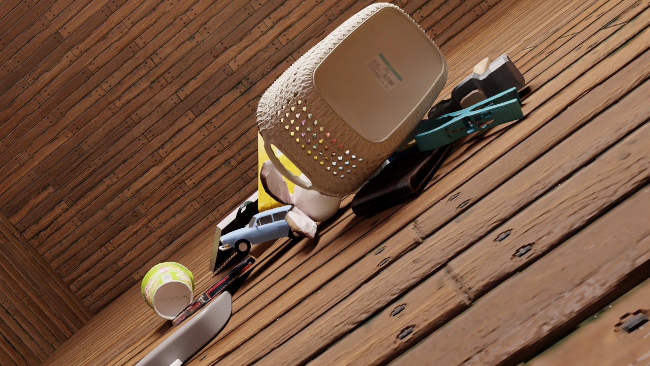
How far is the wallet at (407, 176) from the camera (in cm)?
57.0
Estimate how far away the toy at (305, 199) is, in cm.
69.5
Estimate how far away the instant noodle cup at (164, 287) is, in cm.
86.0
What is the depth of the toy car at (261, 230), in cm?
72.4
